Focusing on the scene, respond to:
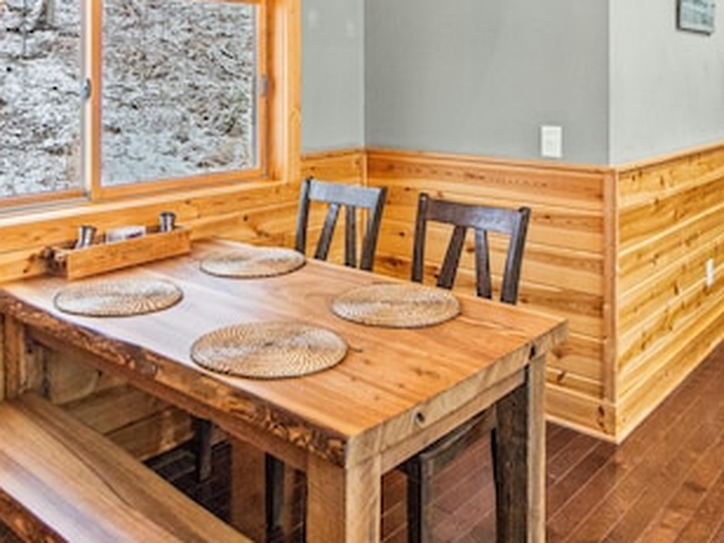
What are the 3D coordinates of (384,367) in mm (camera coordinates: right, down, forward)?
(44, 206, 1765)

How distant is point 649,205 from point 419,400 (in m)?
2.22

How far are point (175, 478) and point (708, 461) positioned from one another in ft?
6.34

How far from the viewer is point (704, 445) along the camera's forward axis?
3217mm

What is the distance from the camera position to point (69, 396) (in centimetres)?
264

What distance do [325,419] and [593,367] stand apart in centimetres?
203

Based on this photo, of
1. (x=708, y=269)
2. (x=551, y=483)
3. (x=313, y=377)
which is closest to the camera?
(x=313, y=377)

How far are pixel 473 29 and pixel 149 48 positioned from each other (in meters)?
1.38

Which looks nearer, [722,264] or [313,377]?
[313,377]

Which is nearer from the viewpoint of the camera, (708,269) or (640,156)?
(640,156)

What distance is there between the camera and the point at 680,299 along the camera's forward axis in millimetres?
3893

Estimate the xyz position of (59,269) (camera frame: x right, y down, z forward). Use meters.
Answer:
(-0.95, -0.01, 2.46)

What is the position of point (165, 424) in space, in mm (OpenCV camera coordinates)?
(-731, 561, 2968)

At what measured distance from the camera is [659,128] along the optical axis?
11.7ft

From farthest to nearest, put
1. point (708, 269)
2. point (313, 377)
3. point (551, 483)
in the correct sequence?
point (708, 269) > point (551, 483) > point (313, 377)

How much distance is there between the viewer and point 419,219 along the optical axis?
2635 mm

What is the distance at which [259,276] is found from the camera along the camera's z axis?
246 cm

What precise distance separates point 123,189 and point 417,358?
1.50 m

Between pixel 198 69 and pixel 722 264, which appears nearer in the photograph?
pixel 198 69

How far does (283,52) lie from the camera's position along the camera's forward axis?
10.9ft

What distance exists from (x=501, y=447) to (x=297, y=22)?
2.02 metres

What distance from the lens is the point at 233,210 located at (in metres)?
3.12

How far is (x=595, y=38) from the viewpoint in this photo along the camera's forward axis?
3088mm
